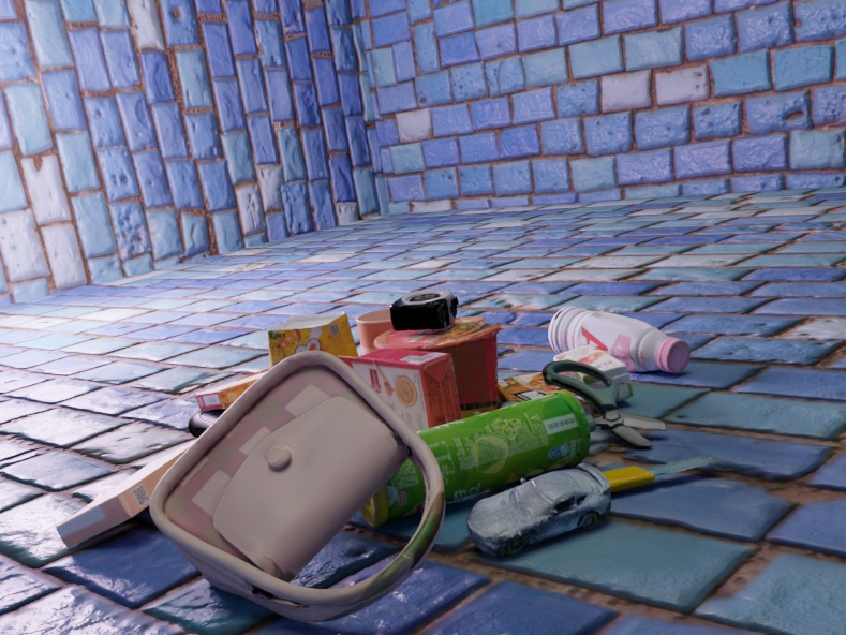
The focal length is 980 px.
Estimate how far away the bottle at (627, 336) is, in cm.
121.3
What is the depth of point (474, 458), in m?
0.843
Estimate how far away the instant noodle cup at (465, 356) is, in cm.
107.8
